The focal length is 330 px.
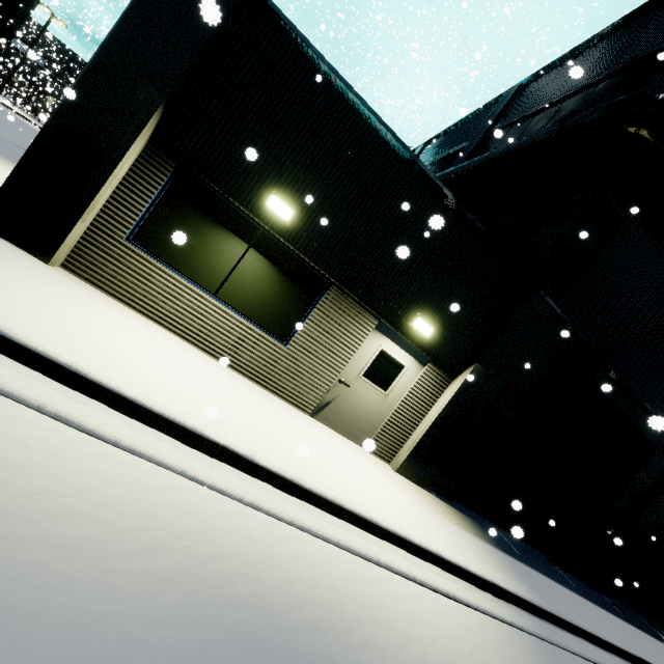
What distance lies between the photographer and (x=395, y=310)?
6.53m

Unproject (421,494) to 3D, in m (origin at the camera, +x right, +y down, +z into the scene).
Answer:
(1.87, 3.38, 6.92)

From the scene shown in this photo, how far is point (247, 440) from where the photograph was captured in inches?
155

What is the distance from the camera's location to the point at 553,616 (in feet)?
18.9

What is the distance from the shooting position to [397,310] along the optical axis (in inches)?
257

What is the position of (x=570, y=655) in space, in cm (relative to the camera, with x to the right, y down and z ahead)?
(384, 521, 535)

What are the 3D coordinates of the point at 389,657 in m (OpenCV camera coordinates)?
(0.50, 2.80, 2.86)

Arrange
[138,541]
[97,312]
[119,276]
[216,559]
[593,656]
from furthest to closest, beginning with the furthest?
1. [593,656]
2. [119,276]
3. [97,312]
4. [216,559]
5. [138,541]

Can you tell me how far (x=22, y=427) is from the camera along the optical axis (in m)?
2.50

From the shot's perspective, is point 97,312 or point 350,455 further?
point 350,455

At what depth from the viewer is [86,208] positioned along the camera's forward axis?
473 centimetres

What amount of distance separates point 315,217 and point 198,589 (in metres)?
5.16

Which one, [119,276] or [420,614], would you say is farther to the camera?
[119,276]

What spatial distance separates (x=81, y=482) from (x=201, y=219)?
166 inches

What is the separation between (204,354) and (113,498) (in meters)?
3.46

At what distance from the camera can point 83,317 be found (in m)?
4.04

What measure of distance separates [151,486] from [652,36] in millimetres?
15233

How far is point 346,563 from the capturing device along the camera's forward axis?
3.61 m

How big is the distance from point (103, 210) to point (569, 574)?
46.8 feet

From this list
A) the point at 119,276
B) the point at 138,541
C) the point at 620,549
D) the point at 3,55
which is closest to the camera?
the point at 138,541

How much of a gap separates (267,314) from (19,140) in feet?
67.7

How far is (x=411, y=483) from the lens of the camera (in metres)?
7.07
